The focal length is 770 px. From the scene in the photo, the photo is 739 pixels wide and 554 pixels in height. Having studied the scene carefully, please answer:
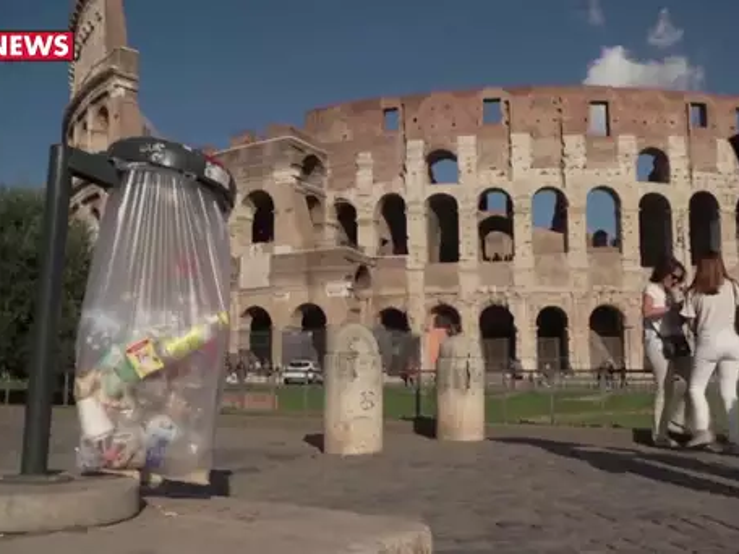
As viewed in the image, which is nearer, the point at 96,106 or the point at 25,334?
the point at 25,334

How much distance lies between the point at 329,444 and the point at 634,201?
31.9 metres

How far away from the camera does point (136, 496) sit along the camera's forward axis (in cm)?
335

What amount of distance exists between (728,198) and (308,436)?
33103 millimetres

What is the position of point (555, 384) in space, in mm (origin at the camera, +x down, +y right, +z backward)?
(2253, 3880, -16002)

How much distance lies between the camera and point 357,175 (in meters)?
39.2

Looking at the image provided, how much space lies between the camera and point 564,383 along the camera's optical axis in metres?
18.2

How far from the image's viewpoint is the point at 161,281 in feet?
13.9

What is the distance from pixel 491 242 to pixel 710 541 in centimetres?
4065

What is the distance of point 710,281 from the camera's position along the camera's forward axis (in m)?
7.19

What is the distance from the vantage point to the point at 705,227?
40488 mm

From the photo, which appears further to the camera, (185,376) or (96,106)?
(96,106)

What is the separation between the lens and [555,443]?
963cm

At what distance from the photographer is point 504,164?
37663 millimetres

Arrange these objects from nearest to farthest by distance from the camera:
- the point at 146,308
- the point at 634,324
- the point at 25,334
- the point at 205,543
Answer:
the point at 205,543 < the point at 146,308 < the point at 25,334 < the point at 634,324

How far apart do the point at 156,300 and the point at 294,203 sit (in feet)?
109

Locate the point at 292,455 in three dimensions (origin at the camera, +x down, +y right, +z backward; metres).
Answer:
(2.08, -0.89, -8.98)

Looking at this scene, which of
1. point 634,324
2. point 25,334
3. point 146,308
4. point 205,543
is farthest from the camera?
point 634,324

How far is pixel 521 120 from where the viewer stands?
37.7 metres

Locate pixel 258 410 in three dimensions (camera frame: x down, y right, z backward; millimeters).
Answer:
(2758, -2286, -15973)

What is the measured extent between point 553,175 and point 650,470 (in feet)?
105

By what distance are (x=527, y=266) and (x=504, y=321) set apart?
4.63 metres
